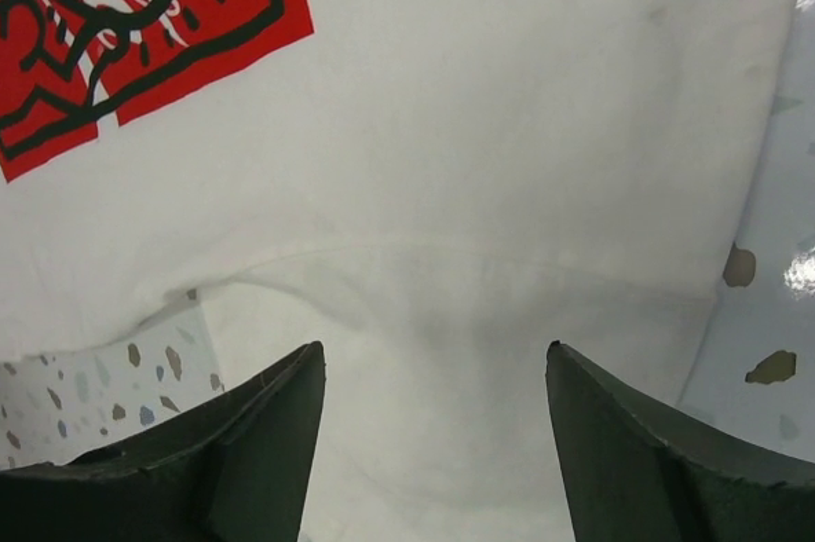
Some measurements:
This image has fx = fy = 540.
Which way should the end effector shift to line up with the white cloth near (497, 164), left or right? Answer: right
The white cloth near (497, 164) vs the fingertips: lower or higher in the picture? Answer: higher
